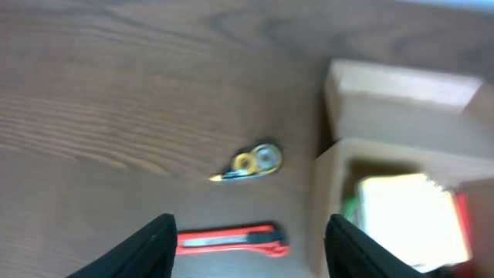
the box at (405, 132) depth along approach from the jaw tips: 17 centimetres
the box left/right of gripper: right
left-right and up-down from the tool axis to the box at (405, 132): 17 centimetres right and 4 centimetres down
